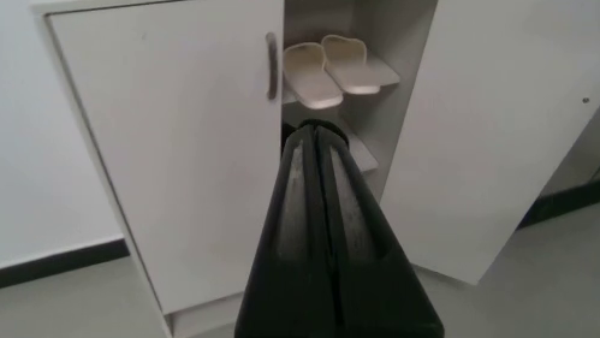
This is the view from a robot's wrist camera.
Find the distance between the spot at 373,141 and the camera. In mm, please. A rough figure will do. Answer in a sentence.
Answer:
The camera's distance to the spot at 373,141 comes out to 875 mm.
From this vantage point, how far off is the spot at 351,46 (mm)? A rough figure will do. Answer in a sentence.
Answer:
Seen from the camera, the spot at 351,46 lies at a depth of 726 mm.
what depth is the spot at 205,11 at
In mm, please. A rough figure will do. Answer in a sentence.
Answer:
Relative to the camera, the spot at 205,11 sits at a depth of 434 mm.
If I'm looking through this camera, how far away is the spot at 599,302 (mm)? A rough figure will do. Answer in a sentence.
Answer:
In this image, the depth of the spot at 599,302 is roughly 1157 mm.
Measure how far the spot at 373,141 and the spot at 498,171 are from each other. In mm, please. A rough figure will do. Answer in a sentence.
Answer:
The segment joining the spot at 373,141 and the spot at 498,171 has a length of 255 mm.
